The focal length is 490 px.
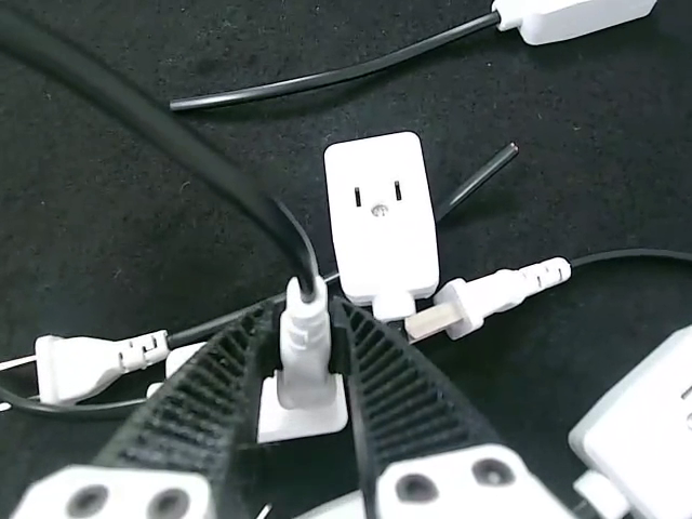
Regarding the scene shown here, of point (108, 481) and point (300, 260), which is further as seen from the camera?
point (300, 260)

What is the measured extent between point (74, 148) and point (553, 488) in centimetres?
20.2

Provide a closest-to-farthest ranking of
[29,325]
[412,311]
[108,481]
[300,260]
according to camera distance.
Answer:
[108,481], [300,260], [412,311], [29,325]

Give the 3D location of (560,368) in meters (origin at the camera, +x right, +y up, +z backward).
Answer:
(0.065, -0.034, -0.145)

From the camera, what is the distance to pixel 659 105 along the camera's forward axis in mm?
169

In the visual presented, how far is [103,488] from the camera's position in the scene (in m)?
0.073

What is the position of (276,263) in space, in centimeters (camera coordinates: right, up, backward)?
(-2.2, -0.4, -16.7)

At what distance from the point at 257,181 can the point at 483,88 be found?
0.292 ft

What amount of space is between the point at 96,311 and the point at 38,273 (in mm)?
29

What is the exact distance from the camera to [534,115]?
0.174m

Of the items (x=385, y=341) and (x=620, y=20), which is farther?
(x=620, y=20)

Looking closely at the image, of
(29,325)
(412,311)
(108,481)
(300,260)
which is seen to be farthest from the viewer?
(29,325)

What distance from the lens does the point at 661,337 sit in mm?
144

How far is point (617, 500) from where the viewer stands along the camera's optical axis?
0.391ft

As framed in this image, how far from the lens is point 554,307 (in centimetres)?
15.1

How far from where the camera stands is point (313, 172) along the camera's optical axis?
0.579ft

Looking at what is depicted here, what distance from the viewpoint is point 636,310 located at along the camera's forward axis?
148 millimetres

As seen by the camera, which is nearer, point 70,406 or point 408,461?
point 408,461

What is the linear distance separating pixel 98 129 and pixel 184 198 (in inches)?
1.99

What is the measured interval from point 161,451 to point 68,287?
115mm

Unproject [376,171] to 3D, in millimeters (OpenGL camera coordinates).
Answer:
(11, 24, -148)

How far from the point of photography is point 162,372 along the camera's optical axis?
6.26 inches

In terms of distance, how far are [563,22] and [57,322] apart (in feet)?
0.671
